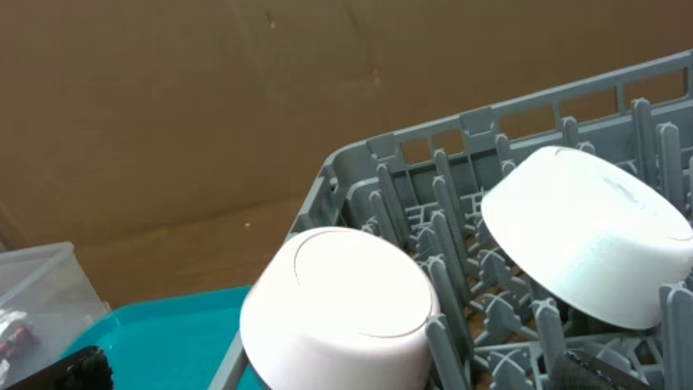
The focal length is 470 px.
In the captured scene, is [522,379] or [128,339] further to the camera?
[128,339]

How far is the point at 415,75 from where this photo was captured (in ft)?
1.91

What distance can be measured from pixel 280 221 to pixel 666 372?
483 millimetres

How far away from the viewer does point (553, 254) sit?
24.0cm

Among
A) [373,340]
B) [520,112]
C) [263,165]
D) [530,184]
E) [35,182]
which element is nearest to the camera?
[373,340]

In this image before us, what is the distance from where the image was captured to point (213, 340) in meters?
0.44

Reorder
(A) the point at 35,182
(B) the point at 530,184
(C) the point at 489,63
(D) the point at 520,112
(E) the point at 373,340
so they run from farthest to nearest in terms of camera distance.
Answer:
1. (A) the point at 35,182
2. (C) the point at 489,63
3. (D) the point at 520,112
4. (B) the point at 530,184
5. (E) the point at 373,340

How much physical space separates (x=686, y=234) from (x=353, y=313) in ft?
0.59

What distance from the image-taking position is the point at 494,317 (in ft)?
1.04

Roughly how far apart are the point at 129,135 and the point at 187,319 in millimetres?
365

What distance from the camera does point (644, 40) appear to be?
51.3 centimetres

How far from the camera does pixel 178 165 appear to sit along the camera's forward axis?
72.5 cm

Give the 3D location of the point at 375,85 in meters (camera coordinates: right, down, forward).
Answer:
(0.036, -0.140, 0.598)

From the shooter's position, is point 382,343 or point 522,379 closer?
point 382,343

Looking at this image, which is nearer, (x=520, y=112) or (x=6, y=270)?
(x=520, y=112)

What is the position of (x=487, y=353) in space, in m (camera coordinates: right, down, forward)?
(0.092, 0.104, 0.305)

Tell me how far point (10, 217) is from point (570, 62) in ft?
3.25

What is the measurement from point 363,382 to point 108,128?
656 millimetres

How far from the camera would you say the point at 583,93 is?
418 mm

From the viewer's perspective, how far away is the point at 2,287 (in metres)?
0.61

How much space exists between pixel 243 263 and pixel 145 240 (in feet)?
0.95

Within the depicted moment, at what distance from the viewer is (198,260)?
2.035 ft

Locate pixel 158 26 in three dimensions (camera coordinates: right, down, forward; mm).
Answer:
(-254, -227, 620)
